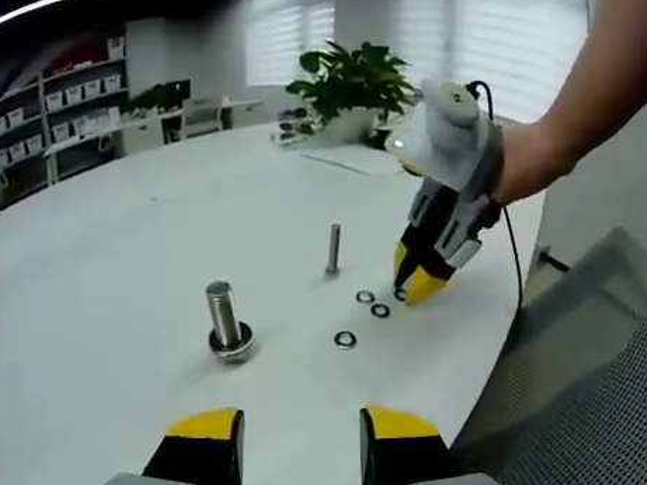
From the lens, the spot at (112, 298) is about 10.8 in away.
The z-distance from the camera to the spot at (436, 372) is 8.8 in.
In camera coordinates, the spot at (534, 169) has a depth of 8.0 in.
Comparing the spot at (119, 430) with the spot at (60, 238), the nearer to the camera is the spot at (119, 430).
